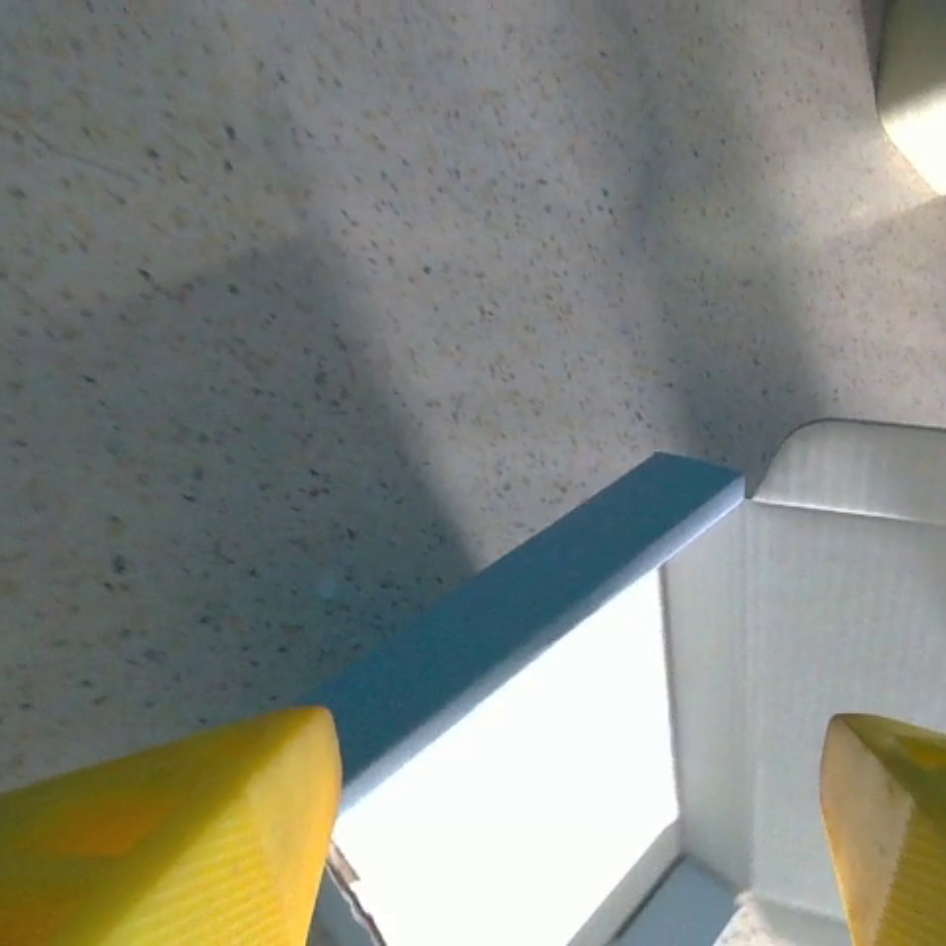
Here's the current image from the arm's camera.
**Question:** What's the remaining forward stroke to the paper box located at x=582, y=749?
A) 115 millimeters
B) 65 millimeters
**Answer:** A)

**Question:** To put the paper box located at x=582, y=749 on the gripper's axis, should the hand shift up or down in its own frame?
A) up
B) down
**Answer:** B)

